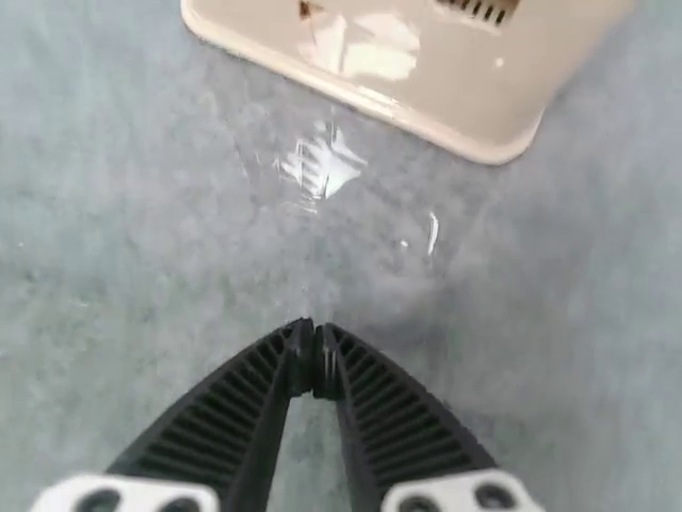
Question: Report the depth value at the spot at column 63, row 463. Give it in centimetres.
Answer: 14.0 cm.

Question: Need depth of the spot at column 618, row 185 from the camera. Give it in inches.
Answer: 7.0 in.

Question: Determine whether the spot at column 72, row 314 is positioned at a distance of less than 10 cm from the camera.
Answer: No.

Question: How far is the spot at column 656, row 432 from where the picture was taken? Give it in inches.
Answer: 6.0 in.

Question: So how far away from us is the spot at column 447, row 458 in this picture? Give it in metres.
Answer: 0.085 m.

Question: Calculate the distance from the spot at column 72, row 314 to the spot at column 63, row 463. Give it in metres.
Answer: 0.044 m.

